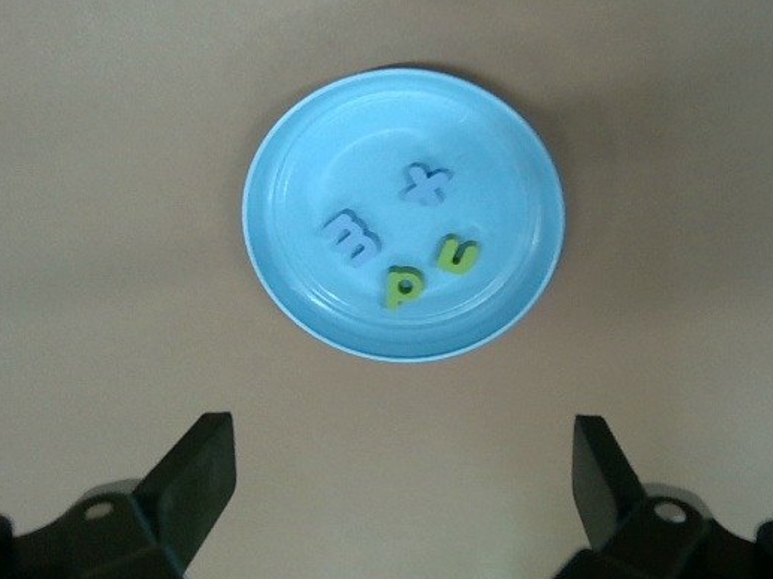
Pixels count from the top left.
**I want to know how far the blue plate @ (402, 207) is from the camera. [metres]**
0.38 m

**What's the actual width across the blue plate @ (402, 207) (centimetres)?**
20 cm

